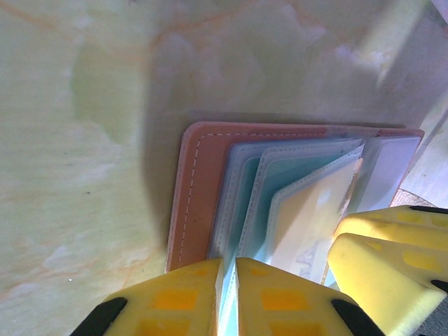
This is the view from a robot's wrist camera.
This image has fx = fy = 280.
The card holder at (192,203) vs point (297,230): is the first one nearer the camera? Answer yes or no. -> Yes
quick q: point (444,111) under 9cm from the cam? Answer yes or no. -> No
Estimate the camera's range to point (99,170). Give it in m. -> Looks like 0.063m.
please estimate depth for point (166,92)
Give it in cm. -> It's about 6.4cm away.
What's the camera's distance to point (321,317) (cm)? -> 5.7cm.
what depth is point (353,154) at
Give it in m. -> Close to 0.121m.
